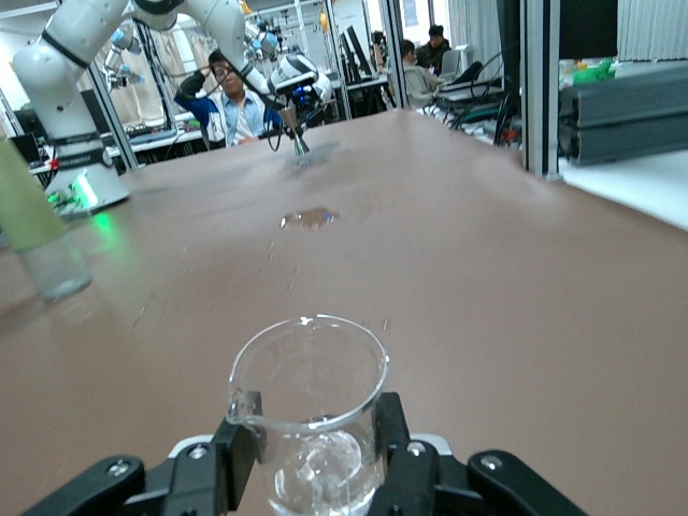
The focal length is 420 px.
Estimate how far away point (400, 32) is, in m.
1.646
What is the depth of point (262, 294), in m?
0.505
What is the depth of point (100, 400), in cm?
37.9
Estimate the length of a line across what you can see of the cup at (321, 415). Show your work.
Real span: about 4.9 cm
Edge pixels: (227, 412), (376, 417)
Span in pixels = sqrt((376 - 227)^2 + (417 - 412)^2) = 149 px
